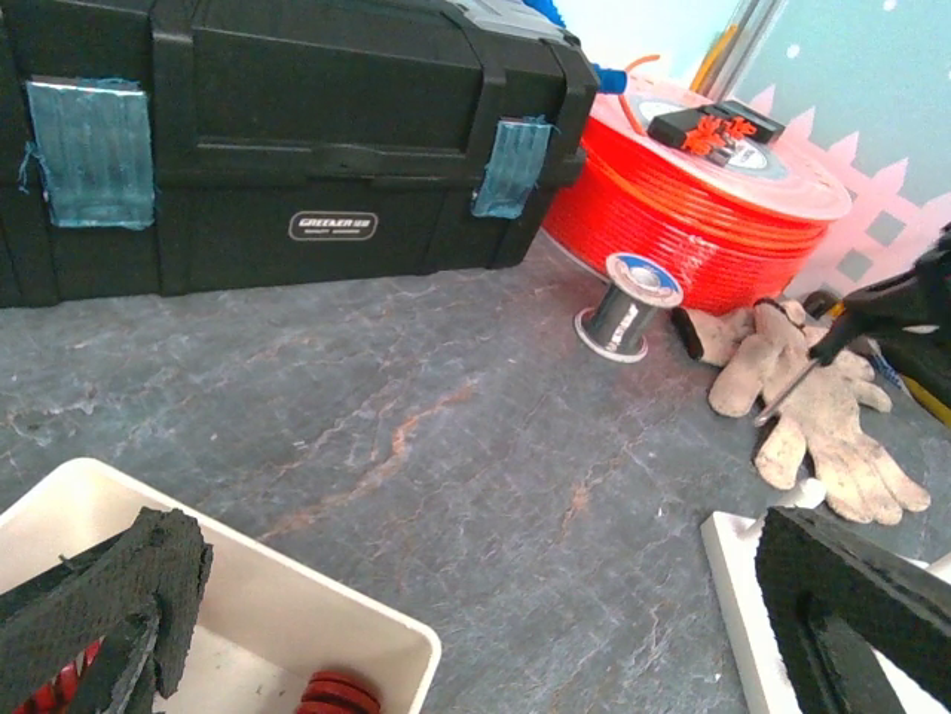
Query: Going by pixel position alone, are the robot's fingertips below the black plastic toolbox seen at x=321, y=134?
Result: yes
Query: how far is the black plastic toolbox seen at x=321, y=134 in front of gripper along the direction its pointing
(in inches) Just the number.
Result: 11.4
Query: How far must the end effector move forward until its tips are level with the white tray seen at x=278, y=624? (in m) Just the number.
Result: 0.079
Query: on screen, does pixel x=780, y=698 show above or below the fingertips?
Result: below
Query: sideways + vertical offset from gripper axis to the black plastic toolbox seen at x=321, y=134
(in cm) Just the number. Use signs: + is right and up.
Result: (-9.9, 4.7)
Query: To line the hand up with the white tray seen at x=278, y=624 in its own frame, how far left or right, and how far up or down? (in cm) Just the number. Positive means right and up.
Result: (-7.9, -10.9)
